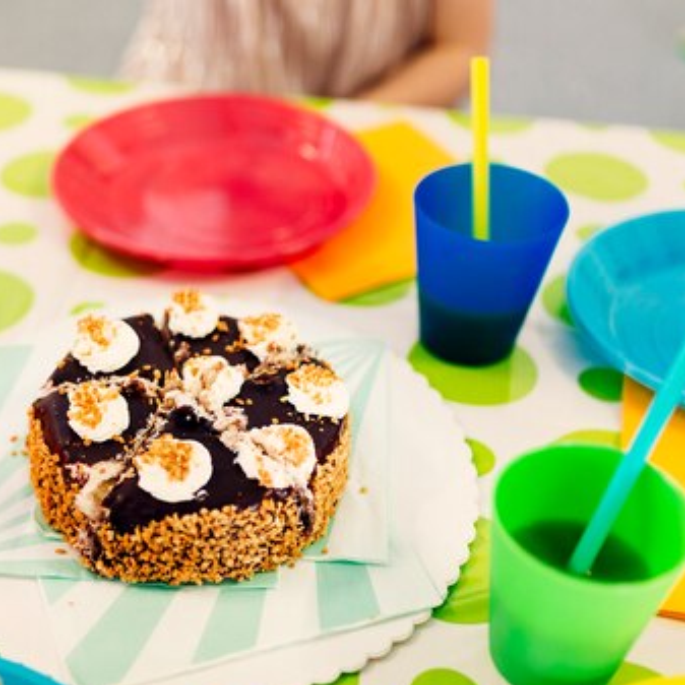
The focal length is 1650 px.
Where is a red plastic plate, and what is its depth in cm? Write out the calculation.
Location: (212, 181)
Edge pixels: (53, 181), (375, 181)
Apparent size = 375 - 53 = 322 px
Real size ≈ 19.2 cm
Distance from the camera = focal length * real size / apparent size = 1650 * 19.2 / 322 = 98.4 cm
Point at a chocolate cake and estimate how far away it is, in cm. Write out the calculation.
Location: (190, 446)
Edge pixels: (27, 450), (348, 438)
Apparent size = sqrt((348 - 27)^2 + (450 - 438)^2) = 321 px
Real size ≈ 14.5 cm
Distance from the camera = focal length * real size / apparent size = 1650 * 14.5 / 321 = 74.5 cm
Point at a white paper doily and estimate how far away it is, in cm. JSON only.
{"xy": [253, 673], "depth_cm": 69.5}
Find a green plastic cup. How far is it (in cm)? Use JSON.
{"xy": [562, 602], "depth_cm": 64.9}
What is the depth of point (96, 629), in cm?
71.4
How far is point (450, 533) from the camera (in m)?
0.750
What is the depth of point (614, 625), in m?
0.651
